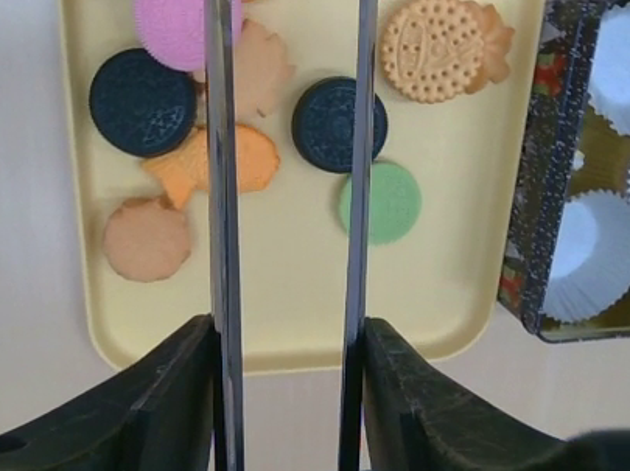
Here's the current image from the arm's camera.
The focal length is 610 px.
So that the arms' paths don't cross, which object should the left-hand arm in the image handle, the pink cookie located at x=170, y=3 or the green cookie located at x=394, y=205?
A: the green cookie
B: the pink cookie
B: the pink cookie

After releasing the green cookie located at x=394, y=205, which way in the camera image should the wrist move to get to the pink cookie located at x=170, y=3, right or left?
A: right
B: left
B: left

